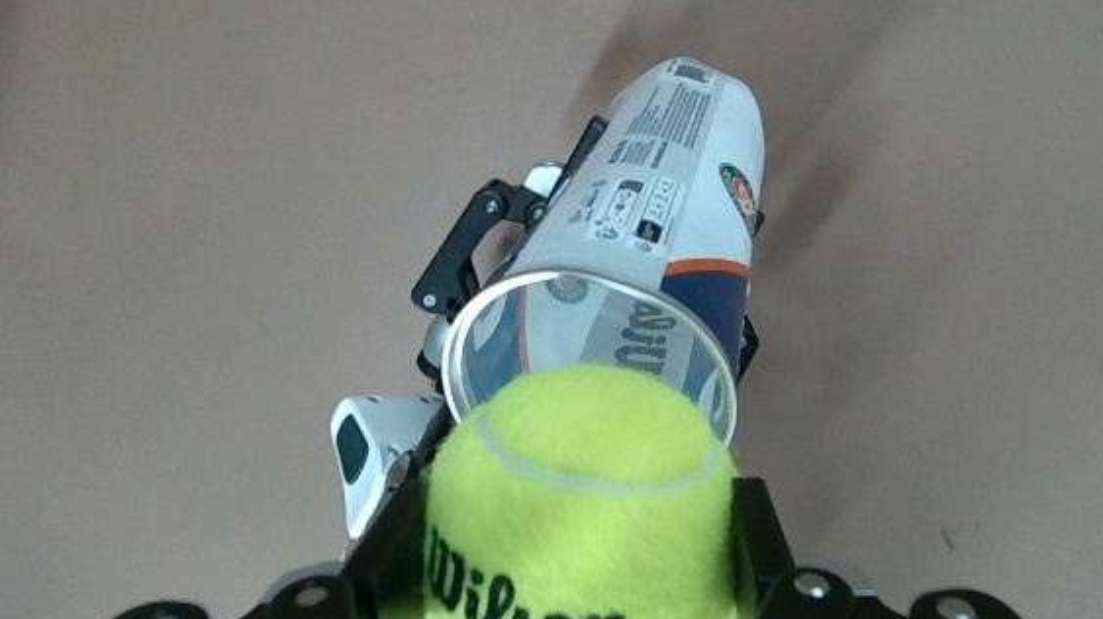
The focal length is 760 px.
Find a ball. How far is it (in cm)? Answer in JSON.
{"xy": [576, 545], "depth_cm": 12.2}
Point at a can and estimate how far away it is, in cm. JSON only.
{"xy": [629, 279], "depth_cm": 16.9}
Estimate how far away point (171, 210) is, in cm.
48.2
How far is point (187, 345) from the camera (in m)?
0.528
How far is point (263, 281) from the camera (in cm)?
49.0
